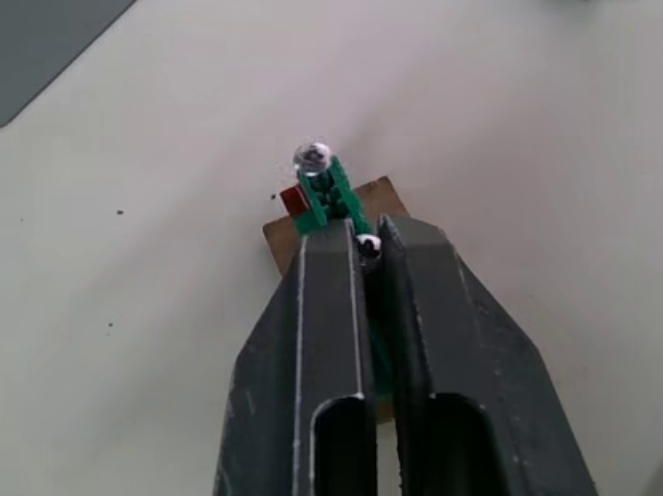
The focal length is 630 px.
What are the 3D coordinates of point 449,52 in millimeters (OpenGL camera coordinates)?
(26, 43, -136)

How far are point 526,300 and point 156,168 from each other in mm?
80

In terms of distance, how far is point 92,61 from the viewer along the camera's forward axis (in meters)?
0.150

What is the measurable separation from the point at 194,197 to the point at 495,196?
0.061 metres

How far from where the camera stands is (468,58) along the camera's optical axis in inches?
5.31

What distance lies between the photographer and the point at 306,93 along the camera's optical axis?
0.137 metres

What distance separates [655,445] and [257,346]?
0.227 feet

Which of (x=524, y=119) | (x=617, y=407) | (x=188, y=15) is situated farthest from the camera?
(x=188, y=15)

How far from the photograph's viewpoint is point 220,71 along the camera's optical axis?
14.3 centimetres

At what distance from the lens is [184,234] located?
0.416 feet

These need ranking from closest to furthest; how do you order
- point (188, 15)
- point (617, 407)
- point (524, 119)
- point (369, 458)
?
point (369, 458) < point (617, 407) < point (524, 119) < point (188, 15)

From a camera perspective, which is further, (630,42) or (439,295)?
(630,42)

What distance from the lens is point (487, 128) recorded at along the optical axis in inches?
5.00

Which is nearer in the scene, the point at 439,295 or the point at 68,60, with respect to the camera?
the point at 439,295

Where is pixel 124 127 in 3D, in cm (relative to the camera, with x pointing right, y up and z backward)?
(-4.7, 2.7, -14.0)

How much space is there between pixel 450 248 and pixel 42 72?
0.110 metres

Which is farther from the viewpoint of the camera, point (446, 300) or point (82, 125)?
point (82, 125)

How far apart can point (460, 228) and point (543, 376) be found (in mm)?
52

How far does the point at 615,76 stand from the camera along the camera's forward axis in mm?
129

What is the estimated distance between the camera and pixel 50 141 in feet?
0.464

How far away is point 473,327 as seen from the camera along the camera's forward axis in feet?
0.237

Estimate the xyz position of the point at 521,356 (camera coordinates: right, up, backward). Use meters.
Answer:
(0.021, -0.012, -0.071)

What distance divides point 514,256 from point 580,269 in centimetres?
1.2
